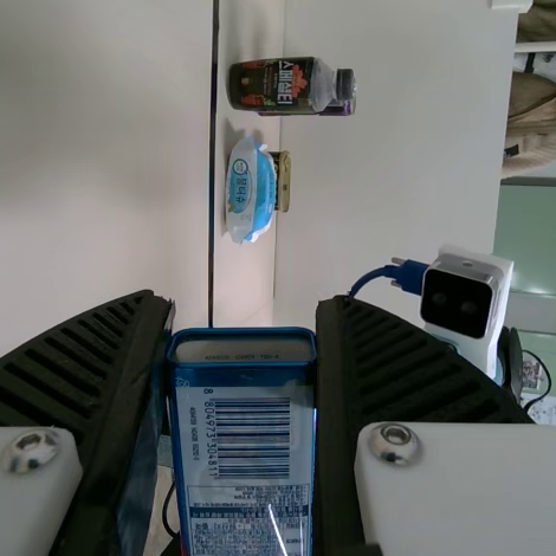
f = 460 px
Q1. What width must the gripper clear to close on the barcode?
(a) 1.8cm
(b) 4.0cm
A1. a

Q2. Camera-to-barcode range?
(a) 5.4cm
(b) 49.7cm
(c) 11.4cm
(d) 23.8cm
A2. c

